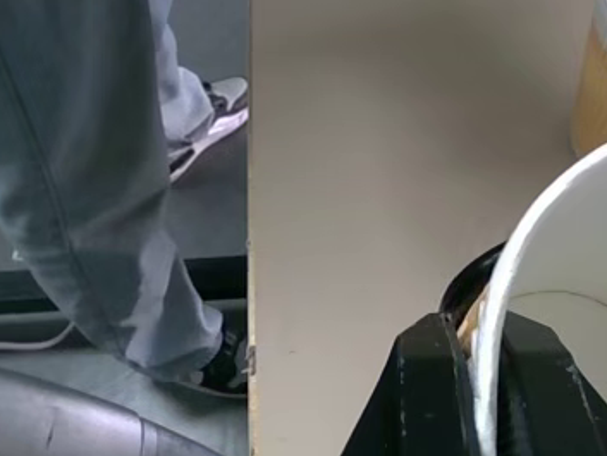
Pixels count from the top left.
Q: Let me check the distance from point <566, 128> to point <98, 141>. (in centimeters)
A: 46.6cm.
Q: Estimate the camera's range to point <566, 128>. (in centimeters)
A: 31.7cm.
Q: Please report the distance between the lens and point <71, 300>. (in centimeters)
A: 80.5cm.
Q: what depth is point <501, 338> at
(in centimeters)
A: 7.7cm.
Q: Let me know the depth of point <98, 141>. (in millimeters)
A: 661mm.
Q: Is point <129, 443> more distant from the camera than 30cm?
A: Yes.
